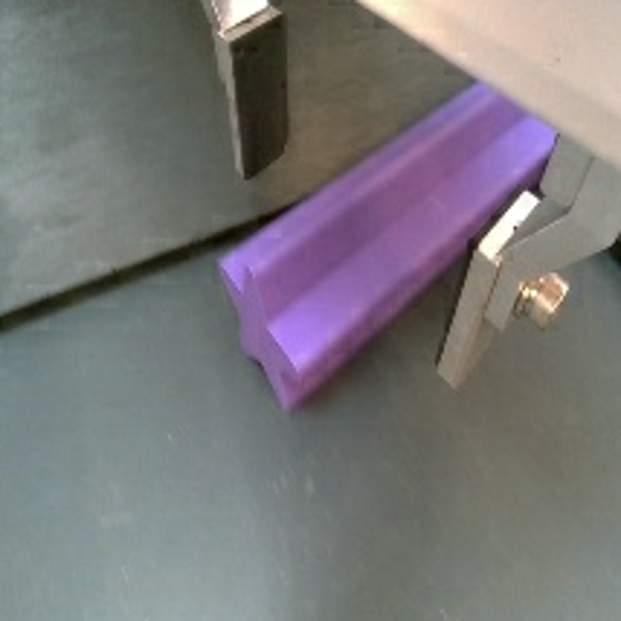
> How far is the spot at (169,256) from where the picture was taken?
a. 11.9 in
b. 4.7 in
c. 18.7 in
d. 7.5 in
d.
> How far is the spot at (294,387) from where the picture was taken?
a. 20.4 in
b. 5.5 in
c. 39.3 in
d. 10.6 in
b.
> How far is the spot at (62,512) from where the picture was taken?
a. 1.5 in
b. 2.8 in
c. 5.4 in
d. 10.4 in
c.
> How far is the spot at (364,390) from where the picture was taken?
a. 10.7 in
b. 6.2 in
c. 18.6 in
b.
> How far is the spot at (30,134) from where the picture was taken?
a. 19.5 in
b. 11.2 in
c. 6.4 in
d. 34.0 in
c.
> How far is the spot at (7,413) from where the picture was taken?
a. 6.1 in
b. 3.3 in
a.
